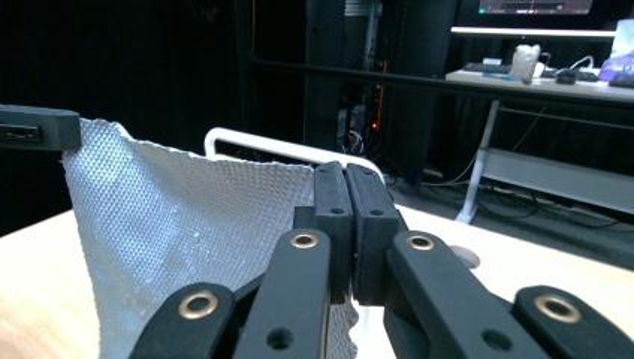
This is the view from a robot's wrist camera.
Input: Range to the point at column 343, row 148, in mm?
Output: Approx. 1849 mm.
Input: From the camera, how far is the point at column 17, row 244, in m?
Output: Approx. 0.45 m.
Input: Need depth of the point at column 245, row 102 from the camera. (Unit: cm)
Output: Approx. 151 cm.
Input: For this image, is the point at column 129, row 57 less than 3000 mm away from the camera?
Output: Yes.
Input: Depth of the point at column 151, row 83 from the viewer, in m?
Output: Approx. 1.26 m.
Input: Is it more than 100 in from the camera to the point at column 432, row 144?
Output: No.
